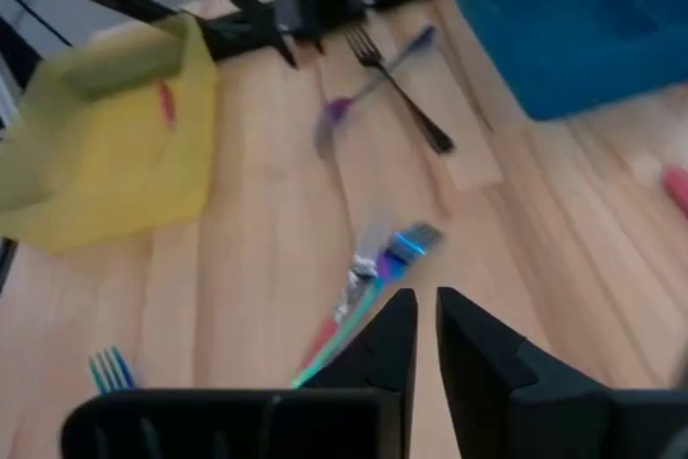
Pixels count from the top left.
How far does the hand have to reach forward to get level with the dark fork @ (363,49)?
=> 17 inches.
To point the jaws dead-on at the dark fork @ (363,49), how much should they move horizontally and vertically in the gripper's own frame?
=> Left 2 inches and up 3 inches.
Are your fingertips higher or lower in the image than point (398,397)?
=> Higher.
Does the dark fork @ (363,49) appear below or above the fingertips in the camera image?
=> Above.
